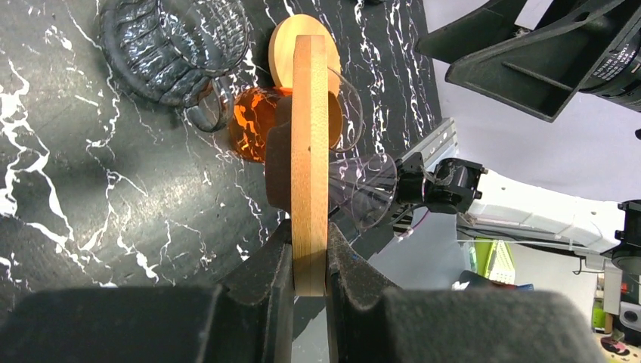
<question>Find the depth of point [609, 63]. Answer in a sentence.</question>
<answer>The range from the camera to point [609, 63] is 24.2 cm.</answer>
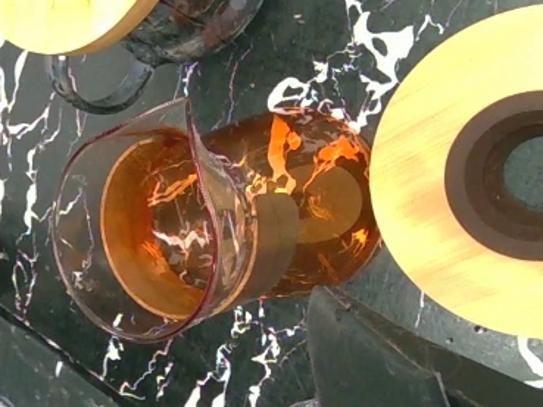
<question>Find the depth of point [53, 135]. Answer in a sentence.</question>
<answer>The range from the camera to point [53, 135] is 39.3 cm.</answer>
